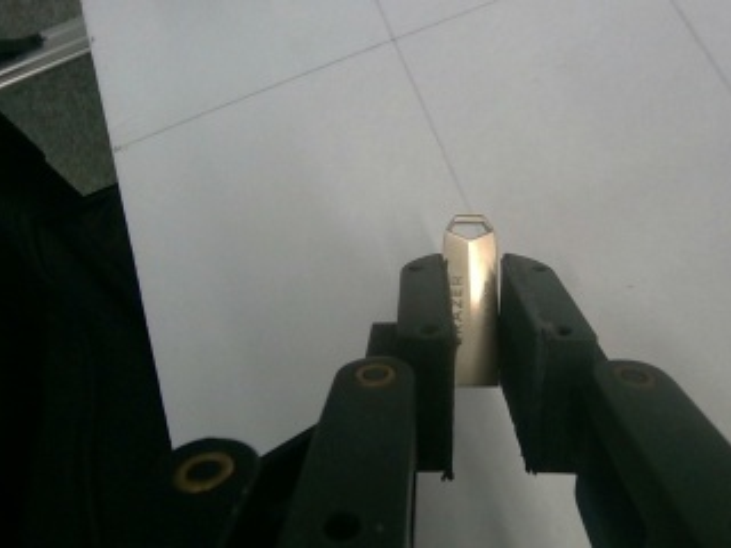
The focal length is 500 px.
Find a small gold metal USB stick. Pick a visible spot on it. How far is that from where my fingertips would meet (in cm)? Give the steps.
Where the fingertips would meet: pixel (467, 302), depth ≈ 11.2 cm
Small gold metal USB stick: pixel (467, 238), depth ≈ 9.1 cm
Ahead = object depth - fingertip depth = 9.1 - 11.2 = -2.1 cm
Right of the fingertips ≈ -0.2 cm
Down from the fingertips ≈ -1.3 cm
Distance = √(ahead² + right² + down²) = √((-2.1)² + (-0.2)² + (-1.3)²) = 2.5 cm
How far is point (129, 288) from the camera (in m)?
0.22
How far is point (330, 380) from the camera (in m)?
0.15
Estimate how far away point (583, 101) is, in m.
0.16
